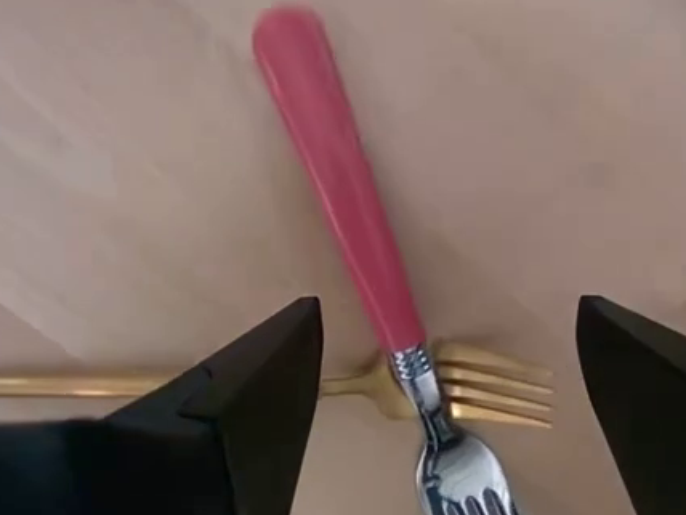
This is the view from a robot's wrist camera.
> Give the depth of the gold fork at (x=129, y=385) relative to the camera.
approximately 15.2 centimeters
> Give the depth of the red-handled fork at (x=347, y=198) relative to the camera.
approximately 14.0 centimeters
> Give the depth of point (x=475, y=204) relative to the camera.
approximately 14.6 centimeters
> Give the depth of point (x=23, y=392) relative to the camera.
approximately 15.1 centimeters
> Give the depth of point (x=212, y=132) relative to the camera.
approximately 14.3 centimeters
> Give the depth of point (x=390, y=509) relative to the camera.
approximately 15.8 centimeters
